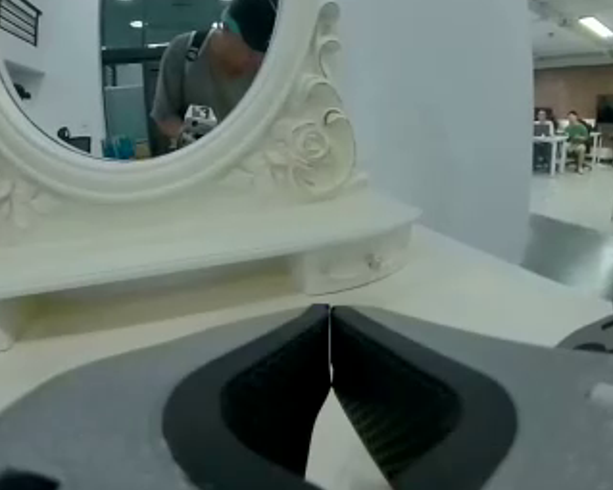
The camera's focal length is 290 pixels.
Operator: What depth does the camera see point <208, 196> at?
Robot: Estimated at 0.342 meters.
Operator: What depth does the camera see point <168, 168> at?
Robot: Estimated at 0.311 meters.
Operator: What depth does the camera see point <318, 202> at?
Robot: Estimated at 0.393 meters.
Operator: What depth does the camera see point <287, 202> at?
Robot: Estimated at 0.379 meters.
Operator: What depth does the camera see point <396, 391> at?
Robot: Estimated at 0.079 meters.
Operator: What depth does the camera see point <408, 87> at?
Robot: Estimated at 0.410 meters.
